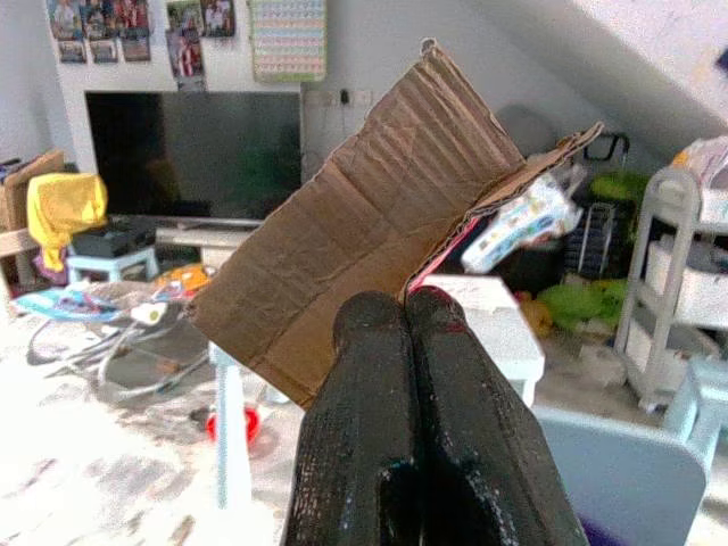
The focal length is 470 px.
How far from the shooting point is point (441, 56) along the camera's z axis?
134mm

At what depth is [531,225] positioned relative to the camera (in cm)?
150.6

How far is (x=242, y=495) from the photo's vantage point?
1084mm

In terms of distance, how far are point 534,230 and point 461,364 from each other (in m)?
1.547

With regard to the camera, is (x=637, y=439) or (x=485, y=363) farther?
(x=637, y=439)

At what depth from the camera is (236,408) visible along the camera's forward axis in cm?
99.8

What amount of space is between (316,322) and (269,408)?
1393 millimetres

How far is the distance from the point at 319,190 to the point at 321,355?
0.049 m

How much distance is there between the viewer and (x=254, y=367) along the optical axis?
13.9cm

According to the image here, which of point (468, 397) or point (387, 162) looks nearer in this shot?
point (468, 397)

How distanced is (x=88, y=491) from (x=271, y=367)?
51.17 inches

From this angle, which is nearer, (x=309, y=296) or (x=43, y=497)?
(x=309, y=296)

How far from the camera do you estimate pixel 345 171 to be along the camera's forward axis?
5.47 inches

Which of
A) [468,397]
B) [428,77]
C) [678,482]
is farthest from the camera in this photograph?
[678,482]

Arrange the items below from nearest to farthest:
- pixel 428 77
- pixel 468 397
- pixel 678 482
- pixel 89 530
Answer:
pixel 468 397, pixel 428 77, pixel 678 482, pixel 89 530

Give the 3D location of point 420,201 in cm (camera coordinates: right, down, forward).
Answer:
(1.6, -2.1, 13.8)

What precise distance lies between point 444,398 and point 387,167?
0.090 m

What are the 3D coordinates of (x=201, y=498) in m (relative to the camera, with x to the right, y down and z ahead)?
(-0.403, 0.554, 1.127)

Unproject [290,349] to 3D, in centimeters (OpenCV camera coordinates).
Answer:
(-2.3, 2.3, 13.8)

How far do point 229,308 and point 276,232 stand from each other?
0.027 metres

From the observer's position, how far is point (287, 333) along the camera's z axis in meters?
0.139

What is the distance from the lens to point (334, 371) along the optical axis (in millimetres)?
73

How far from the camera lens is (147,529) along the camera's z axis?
3.432ft
